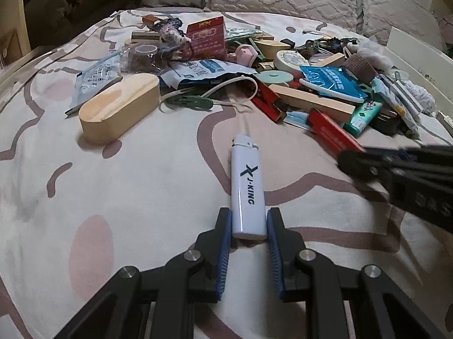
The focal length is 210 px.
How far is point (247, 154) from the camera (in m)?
0.143
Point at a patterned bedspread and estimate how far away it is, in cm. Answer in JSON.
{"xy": [146, 217], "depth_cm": 10.7}
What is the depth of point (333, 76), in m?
0.215
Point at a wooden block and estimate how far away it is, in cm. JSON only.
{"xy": [109, 113], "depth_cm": 13.2}
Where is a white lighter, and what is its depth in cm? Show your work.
Position in the image: (247, 188)
Endpoints: (231, 187), (262, 186)
Size in pixels = sqrt((262 - 231)^2 + (187 - 186)^2) = 31 px
Physical size ≈ 1.9 cm
Depth = focal length * physical size / size in pixels = 210 * 1.9 / 31 = 12.9 cm
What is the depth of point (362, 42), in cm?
31.0
